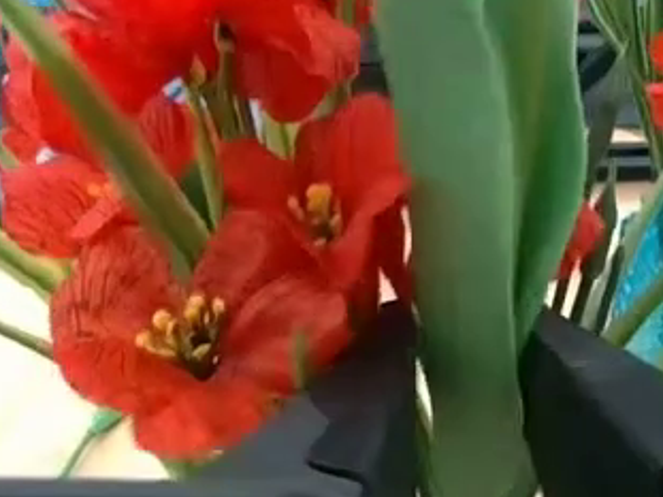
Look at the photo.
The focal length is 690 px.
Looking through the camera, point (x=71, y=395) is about 51.4cm away.
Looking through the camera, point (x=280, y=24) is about 9.9cm away.
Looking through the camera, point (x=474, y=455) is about 10.2cm away.
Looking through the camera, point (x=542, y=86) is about 8.6cm away.
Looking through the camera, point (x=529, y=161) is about 8.9cm away.
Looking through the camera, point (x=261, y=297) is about 9.7cm away.
